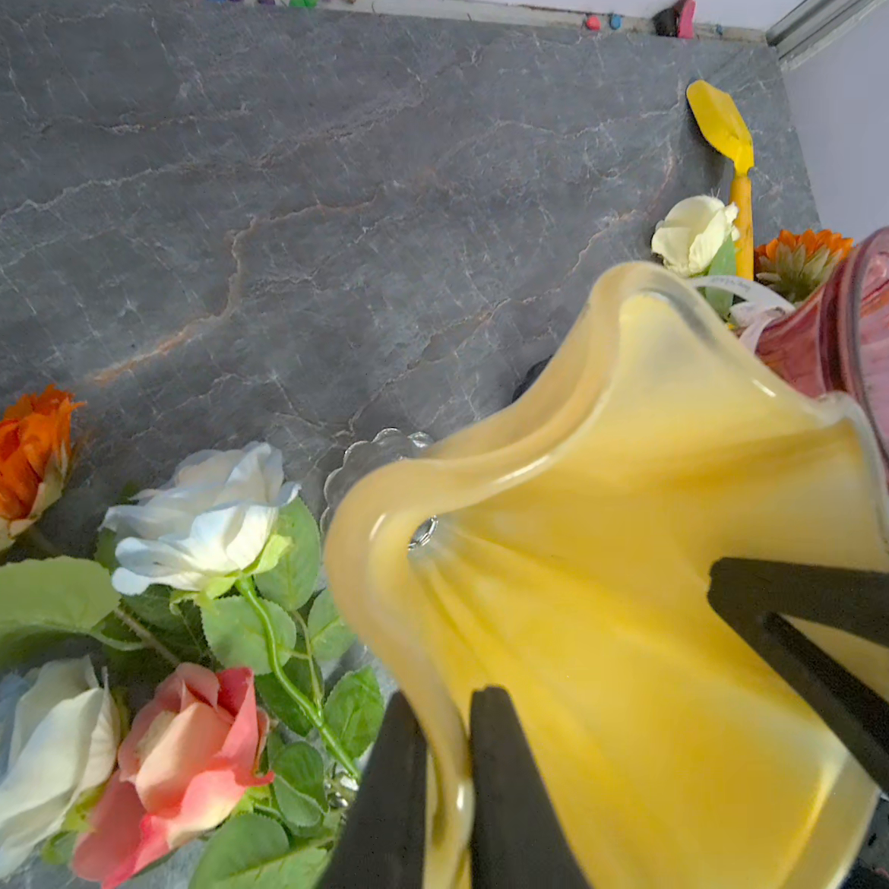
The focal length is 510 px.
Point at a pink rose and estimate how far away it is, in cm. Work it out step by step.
Pixel: (190, 751)
Edges: (130, 732), (210, 828)
Size in the image = sqrt((210 - 130)**2 + (828 - 732)**2) = 125 px
Physical size ~ 5.2 cm
Depth = focal length * physical size / size in the image = 510 * 5.2 / 125 = 21.2 cm
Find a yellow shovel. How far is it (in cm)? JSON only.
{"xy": [716, 115], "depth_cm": 47.6}
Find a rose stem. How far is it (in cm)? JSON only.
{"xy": [245, 583], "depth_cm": 24.6}
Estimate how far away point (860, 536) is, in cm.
11.8
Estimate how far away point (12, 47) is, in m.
0.259
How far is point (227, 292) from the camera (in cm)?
29.1
